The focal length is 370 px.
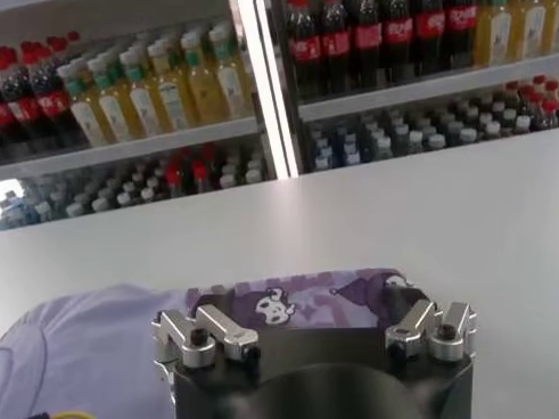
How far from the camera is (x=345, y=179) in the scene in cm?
38.3

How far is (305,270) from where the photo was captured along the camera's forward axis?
0.905 ft

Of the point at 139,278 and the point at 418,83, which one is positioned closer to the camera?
the point at 139,278

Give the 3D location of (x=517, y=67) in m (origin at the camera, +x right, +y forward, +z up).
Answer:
(0.548, 0.822, 0.326)

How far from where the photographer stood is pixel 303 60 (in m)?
0.851

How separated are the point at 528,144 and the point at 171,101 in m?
0.768

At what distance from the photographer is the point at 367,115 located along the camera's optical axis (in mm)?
1115

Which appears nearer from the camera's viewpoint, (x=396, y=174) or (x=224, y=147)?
(x=396, y=174)

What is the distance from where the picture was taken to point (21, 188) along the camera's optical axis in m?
1.249

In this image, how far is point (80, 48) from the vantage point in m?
1.057

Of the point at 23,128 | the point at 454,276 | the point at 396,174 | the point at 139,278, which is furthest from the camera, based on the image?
the point at 23,128

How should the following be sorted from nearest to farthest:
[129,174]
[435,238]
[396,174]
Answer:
[435,238] < [396,174] < [129,174]

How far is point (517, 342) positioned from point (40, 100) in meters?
1.052

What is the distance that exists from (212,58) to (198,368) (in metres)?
0.859

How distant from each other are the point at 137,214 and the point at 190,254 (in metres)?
0.123

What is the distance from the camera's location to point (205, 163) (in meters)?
1.051

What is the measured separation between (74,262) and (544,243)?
388mm

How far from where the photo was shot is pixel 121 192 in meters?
1.120

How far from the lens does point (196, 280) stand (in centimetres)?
29.3

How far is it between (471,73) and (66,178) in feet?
3.900

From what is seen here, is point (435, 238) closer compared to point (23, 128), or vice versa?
point (435, 238)

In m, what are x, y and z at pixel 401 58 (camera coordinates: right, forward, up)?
(0.285, 0.853, 0.352)

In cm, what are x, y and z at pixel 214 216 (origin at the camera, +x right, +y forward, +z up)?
(-6.4, 37.5, -0.7)
